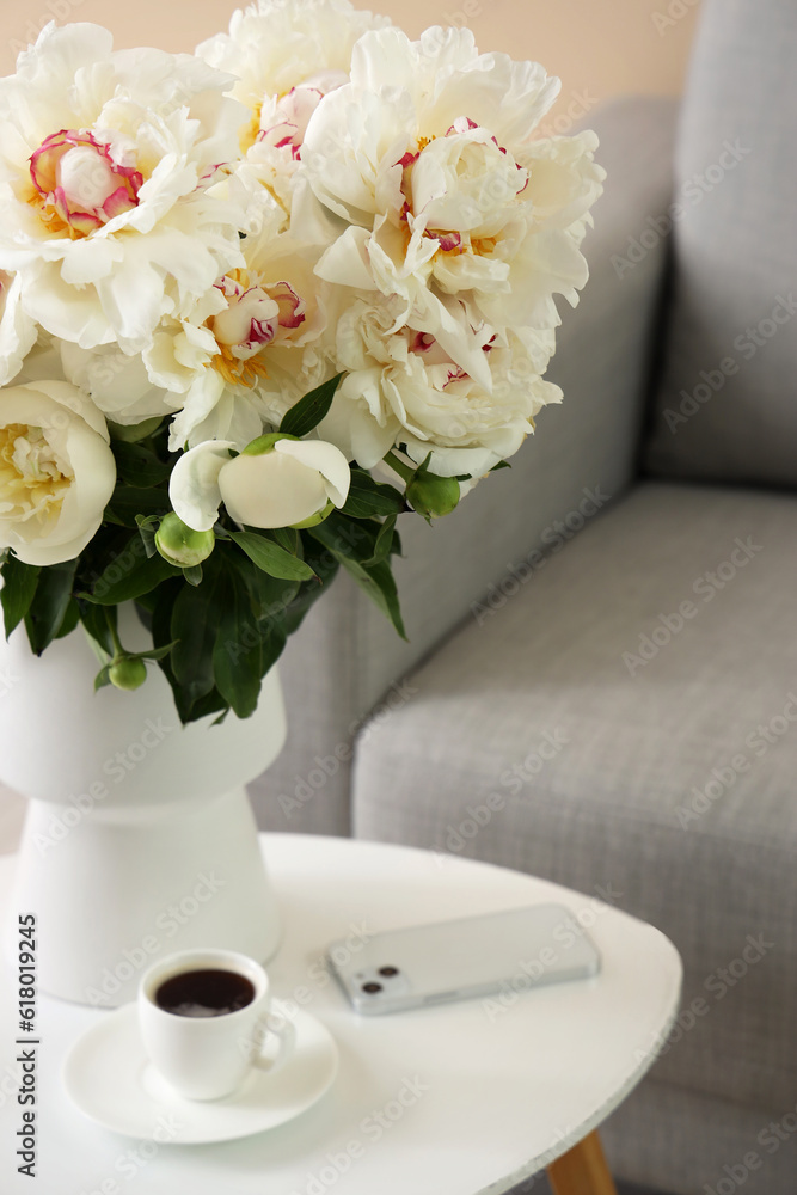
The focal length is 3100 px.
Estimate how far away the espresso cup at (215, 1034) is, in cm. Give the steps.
Opposite edges: (206, 949), (206, 1101)
True size across the view ≈ 7.6 cm
Apparent size = 1101 - 949 = 152 px
Distance from the camera = focal length × true size / apparent size = 3100 × 7.6 / 152 = 155.0 cm
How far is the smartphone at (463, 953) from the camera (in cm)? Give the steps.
Opposite edges: (337, 983), (590, 939)
True size across the view ≈ 13.9 cm
Apparent size = √((590 - 337)² + (983 - 939)²) = 257 px
Distance from the camera = focal length × true size / apparent size = 3100 × 13.9 / 257 = 167.7 cm
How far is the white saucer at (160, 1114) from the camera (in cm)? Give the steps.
Opposite edges: (63, 1078), (337, 1068)
True size across the view ≈ 13.8 cm
Apparent size = √((337 - 63)² + (1078 - 1068)²) = 274 px
Distance from the camera = focal length × true size / apparent size = 3100 × 13.8 / 274 = 156.1 cm
